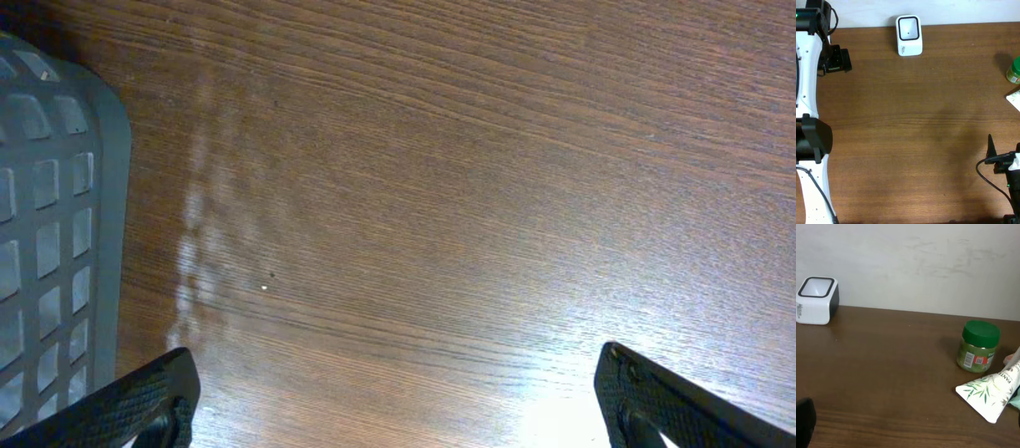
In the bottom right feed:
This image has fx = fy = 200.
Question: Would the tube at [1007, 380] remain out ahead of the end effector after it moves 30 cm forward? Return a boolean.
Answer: False

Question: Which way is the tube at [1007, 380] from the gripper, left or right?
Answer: Right.

